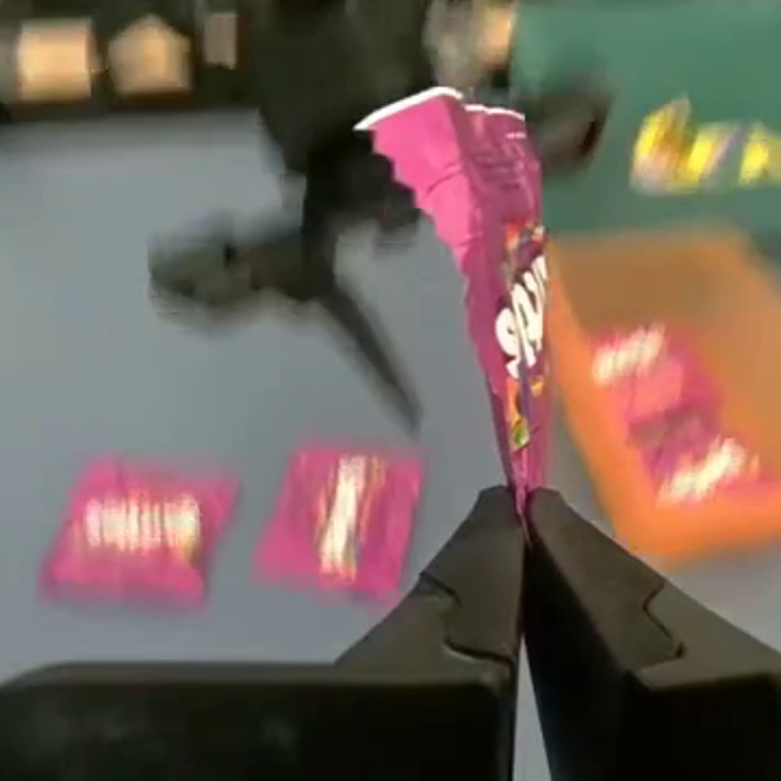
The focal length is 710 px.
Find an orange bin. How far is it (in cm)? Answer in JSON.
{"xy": [684, 280], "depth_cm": 44.7}
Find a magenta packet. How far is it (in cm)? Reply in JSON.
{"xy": [148, 517], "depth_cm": 35.1}
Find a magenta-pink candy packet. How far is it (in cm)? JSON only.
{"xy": [452, 142], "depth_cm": 9.6}
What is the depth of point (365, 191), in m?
0.261
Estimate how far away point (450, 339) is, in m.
0.453
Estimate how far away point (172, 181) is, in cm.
54.4
